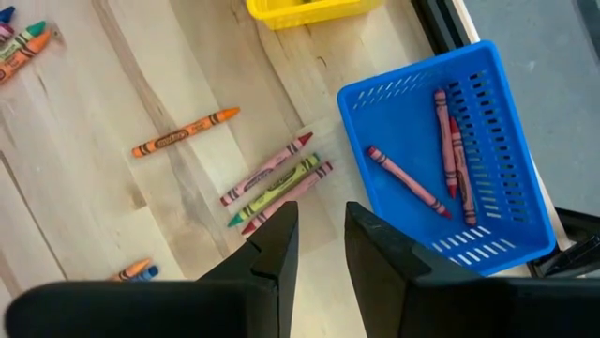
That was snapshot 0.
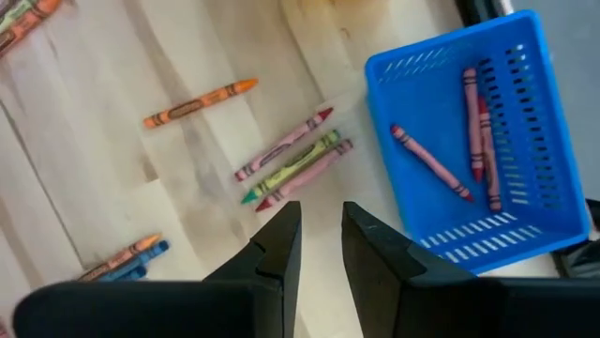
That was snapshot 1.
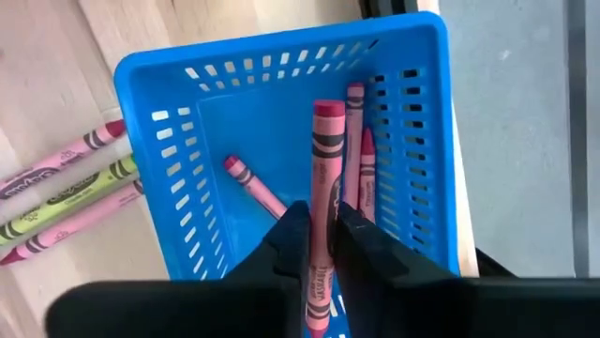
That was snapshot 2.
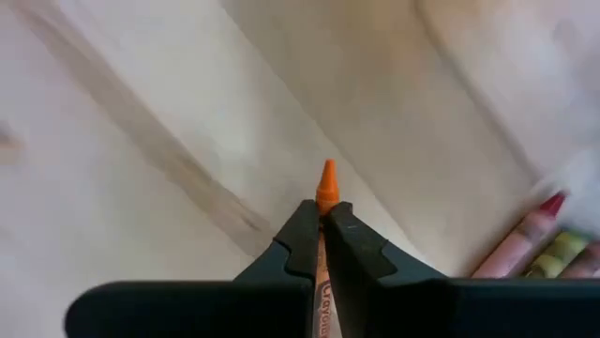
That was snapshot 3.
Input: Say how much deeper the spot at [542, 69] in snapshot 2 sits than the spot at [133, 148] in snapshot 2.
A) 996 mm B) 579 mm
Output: A
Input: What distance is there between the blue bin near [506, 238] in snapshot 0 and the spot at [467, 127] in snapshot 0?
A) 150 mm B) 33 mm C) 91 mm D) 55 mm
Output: C
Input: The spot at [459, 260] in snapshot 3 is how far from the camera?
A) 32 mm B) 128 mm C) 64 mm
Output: B
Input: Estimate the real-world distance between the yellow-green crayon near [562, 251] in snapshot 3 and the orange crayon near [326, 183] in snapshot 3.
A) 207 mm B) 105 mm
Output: B
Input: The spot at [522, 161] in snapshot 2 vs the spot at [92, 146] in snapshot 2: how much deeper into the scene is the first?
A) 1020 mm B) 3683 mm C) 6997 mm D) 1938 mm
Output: A
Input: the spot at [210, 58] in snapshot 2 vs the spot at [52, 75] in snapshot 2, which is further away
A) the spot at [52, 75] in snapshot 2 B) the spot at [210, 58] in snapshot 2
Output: A
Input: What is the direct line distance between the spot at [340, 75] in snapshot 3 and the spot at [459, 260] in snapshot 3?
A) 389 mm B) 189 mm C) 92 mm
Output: C
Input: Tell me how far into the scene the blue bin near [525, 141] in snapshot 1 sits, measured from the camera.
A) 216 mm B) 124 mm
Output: A
